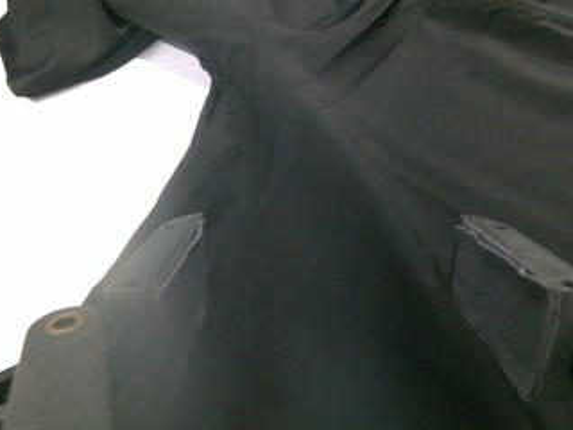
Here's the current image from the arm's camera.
I need to know which of pixel (x=409, y=31) and the black shorts at (x=416, y=142) is farther from the camera. -> Pixel (x=409, y=31)
How distant is the black shorts at (x=416, y=142) from pixel (x=85, y=226), in meters? -> 0.146 m
Which one is farther, camera-wise: pixel (x=265, y=103) or pixel (x=94, y=52)? -> Pixel (x=94, y=52)
Distance from camera: which is greater, pixel (x=367, y=278) or pixel (x=85, y=226)? -> Pixel (x=85, y=226)
